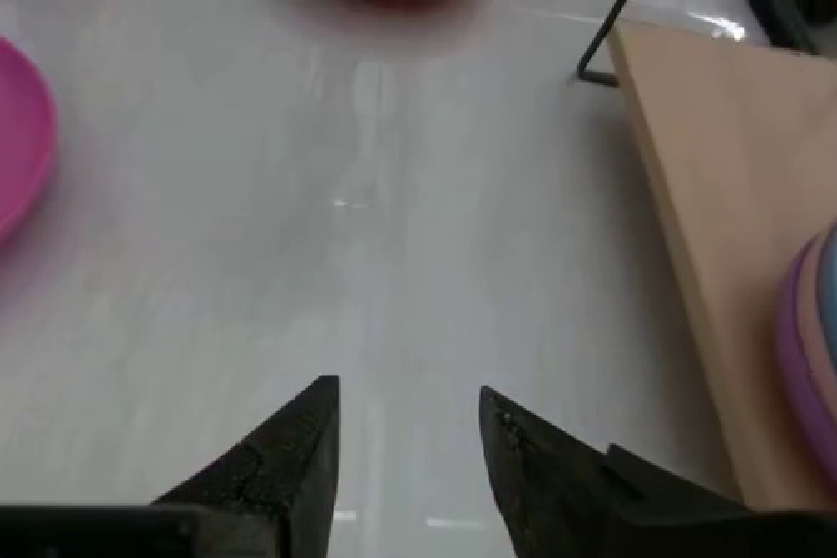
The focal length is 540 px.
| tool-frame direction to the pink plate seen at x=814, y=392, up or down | Down. |
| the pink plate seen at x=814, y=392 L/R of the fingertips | Right. |
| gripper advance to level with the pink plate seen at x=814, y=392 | 0.09 meters. |
